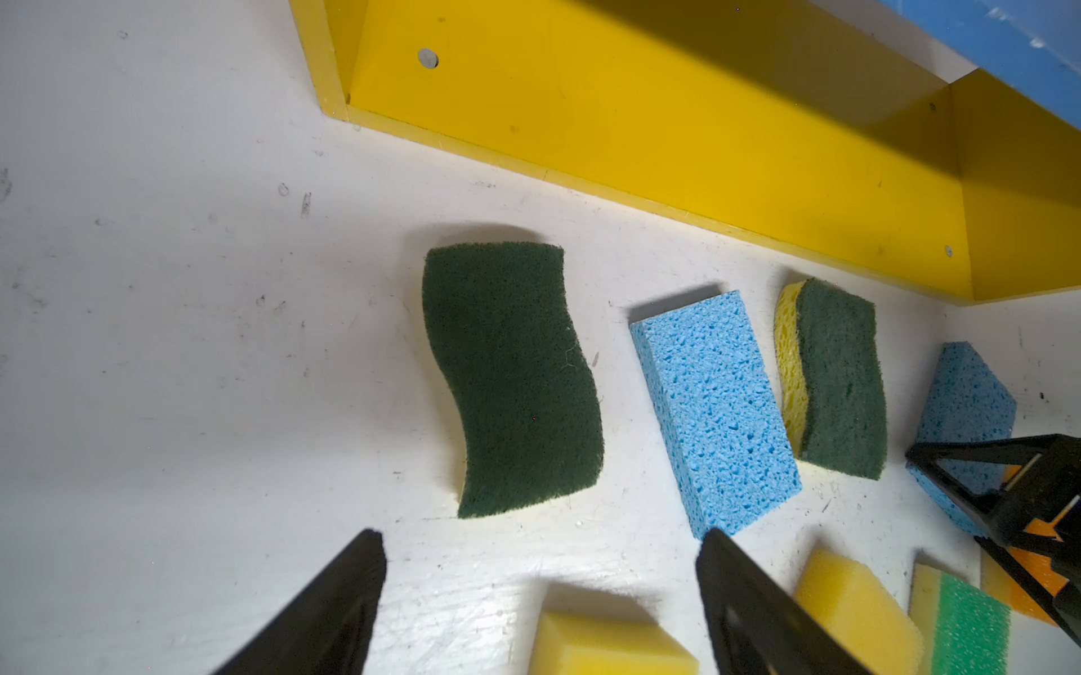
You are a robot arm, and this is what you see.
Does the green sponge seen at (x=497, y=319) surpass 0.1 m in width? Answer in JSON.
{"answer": false}
